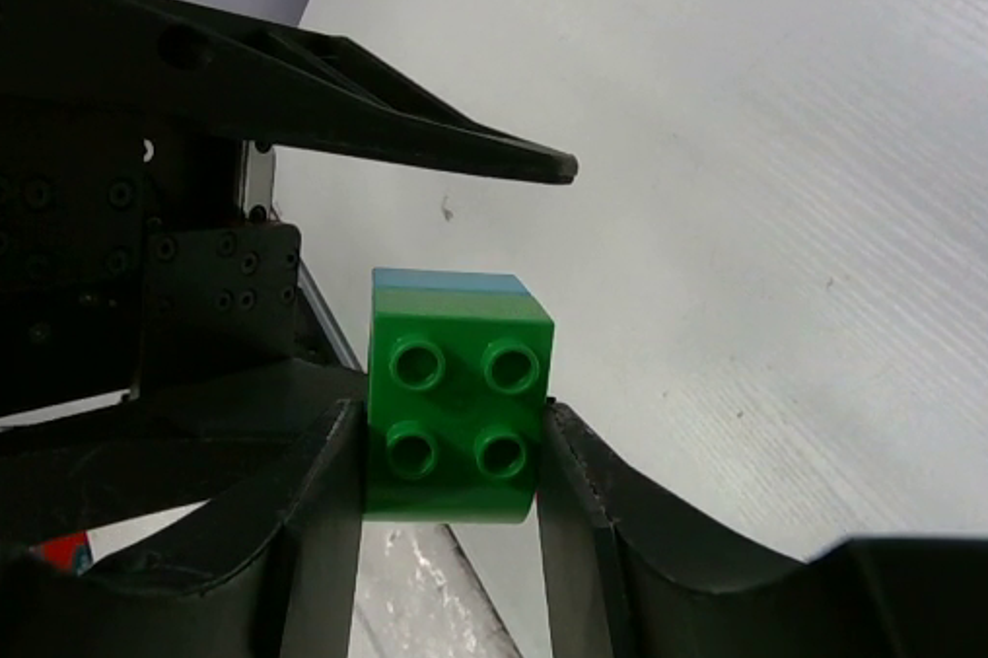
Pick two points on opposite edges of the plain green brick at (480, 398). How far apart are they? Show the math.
True size: about 3.1 cm
Edges: (368, 393), (545, 401)
Size in the image = sqrt((545 - 368)^2 + (401 - 393)^2) = 177 px
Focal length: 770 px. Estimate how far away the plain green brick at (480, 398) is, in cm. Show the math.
Depth = focal length * true size / size in the image = 770 * 3.1 / 177 = 13.5 cm
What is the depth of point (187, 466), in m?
0.159
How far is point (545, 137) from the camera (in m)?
0.439
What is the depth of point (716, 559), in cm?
7.1
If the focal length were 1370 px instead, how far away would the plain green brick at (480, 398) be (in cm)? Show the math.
Depth = focal length * true size / size in the image = 1370 * 3.1 / 177 = 24.0 cm
